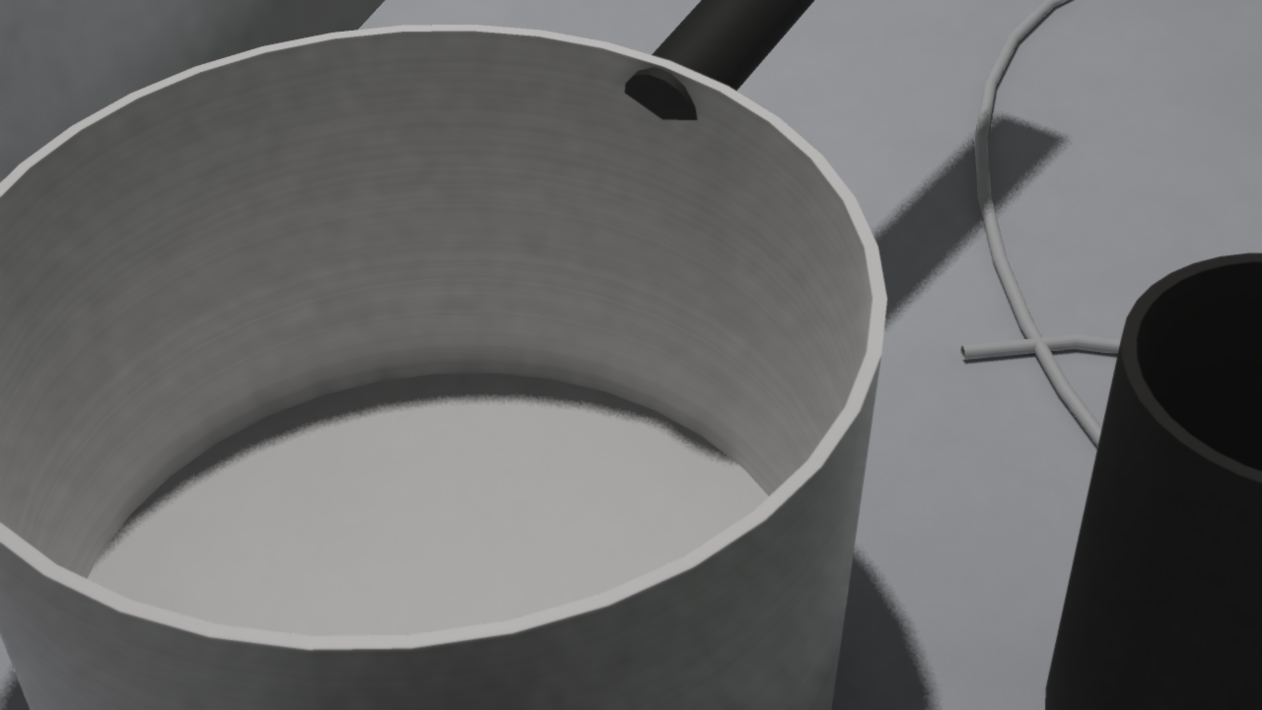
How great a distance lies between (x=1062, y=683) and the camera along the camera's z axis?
436 mm

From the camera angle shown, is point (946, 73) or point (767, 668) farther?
point (946, 73)

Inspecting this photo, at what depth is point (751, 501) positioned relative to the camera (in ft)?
1.645

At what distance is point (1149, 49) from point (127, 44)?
0.351 m

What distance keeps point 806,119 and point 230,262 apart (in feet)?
0.748

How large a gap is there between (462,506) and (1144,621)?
18.6cm

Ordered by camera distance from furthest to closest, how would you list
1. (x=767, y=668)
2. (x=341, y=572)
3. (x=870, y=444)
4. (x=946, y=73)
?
(x=946, y=73), (x=870, y=444), (x=341, y=572), (x=767, y=668)

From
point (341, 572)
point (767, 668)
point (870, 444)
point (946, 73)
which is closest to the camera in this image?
point (767, 668)

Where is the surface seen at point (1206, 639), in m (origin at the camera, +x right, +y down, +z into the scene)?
(0.116, 0.058, 0.384)

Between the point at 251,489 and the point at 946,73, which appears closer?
the point at 251,489

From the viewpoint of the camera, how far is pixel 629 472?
0.510m

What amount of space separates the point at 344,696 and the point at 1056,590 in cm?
21.9

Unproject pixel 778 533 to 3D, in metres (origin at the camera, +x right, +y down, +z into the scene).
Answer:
(0.027, 0.033, 0.352)

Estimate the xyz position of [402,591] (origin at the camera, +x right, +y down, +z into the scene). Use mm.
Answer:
(-58, 60, 479)

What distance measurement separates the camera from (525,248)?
1.672ft

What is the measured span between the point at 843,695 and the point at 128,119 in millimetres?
219

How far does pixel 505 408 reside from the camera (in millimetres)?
529

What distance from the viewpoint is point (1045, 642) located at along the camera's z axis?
18.49 inches

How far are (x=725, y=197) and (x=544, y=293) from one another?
0.075 m

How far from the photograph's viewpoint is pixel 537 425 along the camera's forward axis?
52.4 cm

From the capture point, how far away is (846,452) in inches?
14.44

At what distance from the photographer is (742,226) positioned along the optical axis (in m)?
0.464

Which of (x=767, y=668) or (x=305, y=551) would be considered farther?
(x=305, y=551)
